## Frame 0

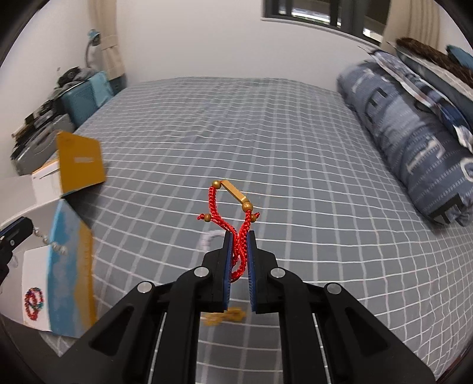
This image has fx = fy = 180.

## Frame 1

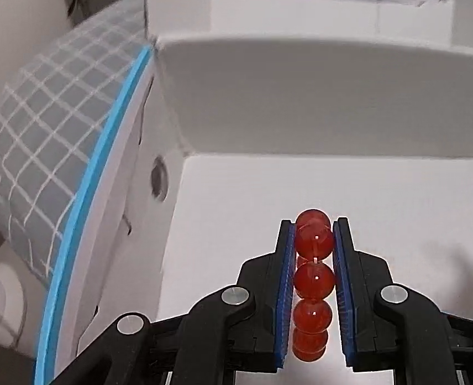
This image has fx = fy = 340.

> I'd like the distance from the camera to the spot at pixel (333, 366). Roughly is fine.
Approximately 20 cm.
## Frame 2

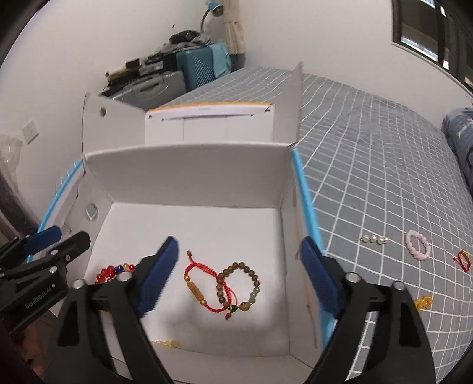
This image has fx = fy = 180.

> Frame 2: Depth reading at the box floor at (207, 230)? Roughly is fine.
Somewhere near 26 cm.
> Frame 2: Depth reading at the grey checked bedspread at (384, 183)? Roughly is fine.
About 34 cm.
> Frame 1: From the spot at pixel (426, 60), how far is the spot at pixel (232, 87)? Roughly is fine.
14 cm
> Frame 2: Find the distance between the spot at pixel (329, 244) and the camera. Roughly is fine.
Around 24 cm.
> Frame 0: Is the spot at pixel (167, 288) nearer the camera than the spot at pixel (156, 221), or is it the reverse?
The spot at pixel (167, 288) is closest.
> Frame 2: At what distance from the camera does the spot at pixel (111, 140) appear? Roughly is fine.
29 cm, roughly.
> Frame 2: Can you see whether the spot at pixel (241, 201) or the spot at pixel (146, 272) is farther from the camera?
I think the spot at pixel (241, 201).
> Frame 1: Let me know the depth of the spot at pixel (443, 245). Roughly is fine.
I'd estimate 23 cm.
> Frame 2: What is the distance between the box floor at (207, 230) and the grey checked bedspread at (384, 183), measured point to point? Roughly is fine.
About 41 cm apart.
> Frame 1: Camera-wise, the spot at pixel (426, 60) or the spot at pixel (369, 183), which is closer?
The spot at pixel (426, 60) is closer to the camera.
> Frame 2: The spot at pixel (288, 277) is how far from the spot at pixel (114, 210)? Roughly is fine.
approx 32 cm
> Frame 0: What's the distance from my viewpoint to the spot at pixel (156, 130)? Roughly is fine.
It's about 60 cm away.
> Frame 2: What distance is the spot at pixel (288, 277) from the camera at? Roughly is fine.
20 cm from the camera.
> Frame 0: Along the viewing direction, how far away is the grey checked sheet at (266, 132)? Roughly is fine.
The camera is 58 cm from the grey checked sheet at (266, 132).
